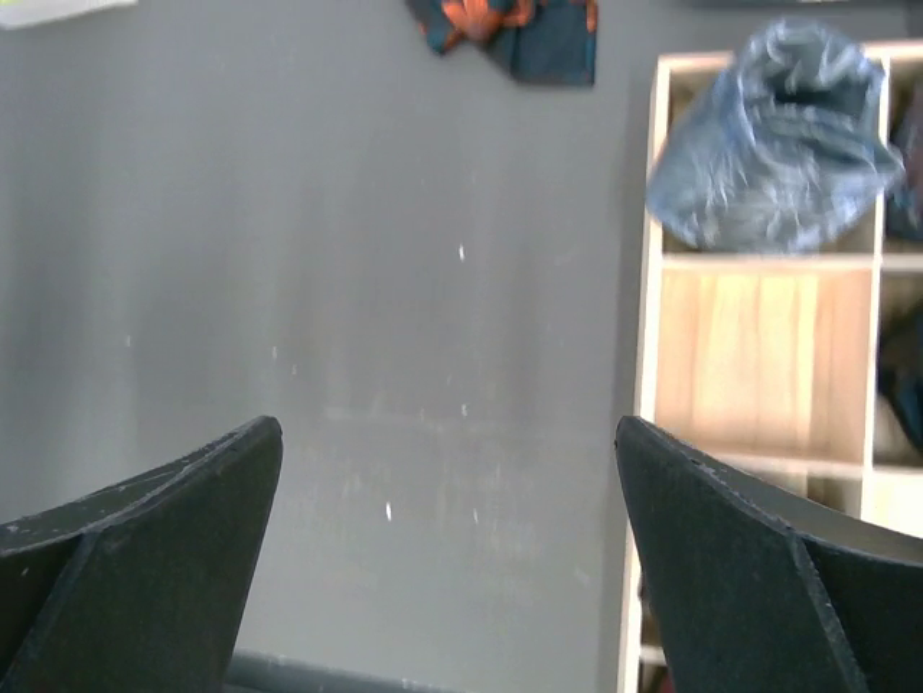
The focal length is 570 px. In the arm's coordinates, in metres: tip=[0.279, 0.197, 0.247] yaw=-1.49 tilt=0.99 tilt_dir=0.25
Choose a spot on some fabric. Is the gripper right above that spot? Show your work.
Fabric: at (540, 42)
Where the gripper would land: (535, 414)
Offset right in the image ≈ 0.007 m
Offset up in the image ≈ 0.247 m
Image right, in the arm's axes = (cos(yaw), sin(yaw)) = (cos(-1.49), sin(-1.49)) = (0.081, -0.997)
Image up, in the arm's axes = (-sin(yaw), cos(yaw)) = (0.997, 0.081)
Move = offset right · image right + offset up · image up = 0.007 · (0.081, -0.997) + 0.247 · (0.997, 0.081) = (0.247, 0.013) m
Target = tip + move = (0.279, 0.197) + (0.247, 0.013) = (0.526, 0.210) m
Length of the move = √(0.247² + 0.013²) = 0.247 m
Lined up (within 0.02 m)? 0.247 ≥ 0.02, so no
